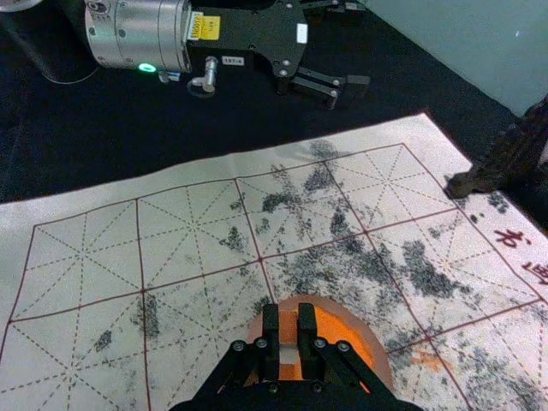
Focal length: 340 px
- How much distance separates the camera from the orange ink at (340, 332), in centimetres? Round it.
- About 23 centimetres.
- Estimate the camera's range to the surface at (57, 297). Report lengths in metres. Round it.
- About 0.27 metres.
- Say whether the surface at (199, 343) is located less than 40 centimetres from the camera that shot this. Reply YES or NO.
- YES.
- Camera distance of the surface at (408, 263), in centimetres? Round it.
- About 28 centimetres.
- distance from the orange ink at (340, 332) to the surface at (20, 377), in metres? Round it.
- About 0.22 metres.
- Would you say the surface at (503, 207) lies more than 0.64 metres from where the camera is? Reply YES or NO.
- NO.
